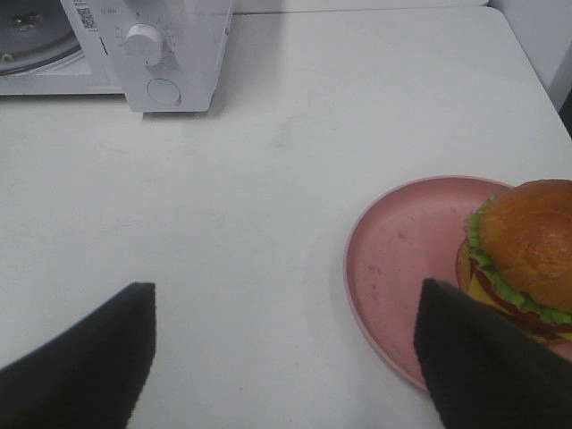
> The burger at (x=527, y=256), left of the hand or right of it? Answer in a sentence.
For alignment with the burger at (x=527, y=256), the direction of travel is right.
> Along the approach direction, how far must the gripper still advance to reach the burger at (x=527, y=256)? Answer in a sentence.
In the pointing direction, the distance still to close between the jaws and the burger at (x=527, y=256) is 13.2 cm.
